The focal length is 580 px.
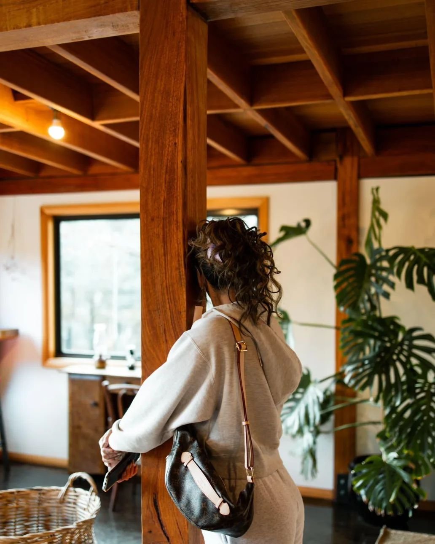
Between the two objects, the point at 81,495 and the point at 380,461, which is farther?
the point at 380,461

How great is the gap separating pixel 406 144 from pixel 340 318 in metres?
1.19

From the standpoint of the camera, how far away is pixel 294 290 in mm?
4008

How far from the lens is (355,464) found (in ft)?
12.0

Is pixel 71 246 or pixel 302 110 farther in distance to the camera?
pixel 71 246

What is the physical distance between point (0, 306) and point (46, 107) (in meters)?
2.28

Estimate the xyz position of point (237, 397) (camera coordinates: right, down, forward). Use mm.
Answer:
(45, 287, 1332)

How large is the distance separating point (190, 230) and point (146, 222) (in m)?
0.12

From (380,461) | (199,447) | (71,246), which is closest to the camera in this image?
(199,447)

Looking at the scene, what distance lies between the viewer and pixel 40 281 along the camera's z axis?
4.75 meters

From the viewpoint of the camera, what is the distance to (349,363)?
9.77ft

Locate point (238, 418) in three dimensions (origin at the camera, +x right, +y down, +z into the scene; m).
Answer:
(0.05, 0.34, 1.34)

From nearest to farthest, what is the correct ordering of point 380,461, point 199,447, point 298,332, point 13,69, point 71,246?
point 199,447
point 13,69
point 380,461
point 298,332
point 71,246

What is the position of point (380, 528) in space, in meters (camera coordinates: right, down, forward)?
(0.96, 1.51, 3.43)

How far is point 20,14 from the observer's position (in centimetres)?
162

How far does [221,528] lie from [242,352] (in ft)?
1.26

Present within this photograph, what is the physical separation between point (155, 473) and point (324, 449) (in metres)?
2.64

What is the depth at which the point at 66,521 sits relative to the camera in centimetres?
238

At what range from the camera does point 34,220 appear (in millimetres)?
4766

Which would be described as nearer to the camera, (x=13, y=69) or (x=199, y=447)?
(x=199, y=447)

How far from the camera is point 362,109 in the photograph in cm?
314

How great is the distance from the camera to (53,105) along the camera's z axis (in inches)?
106

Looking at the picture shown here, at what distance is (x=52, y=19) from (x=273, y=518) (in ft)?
4.63
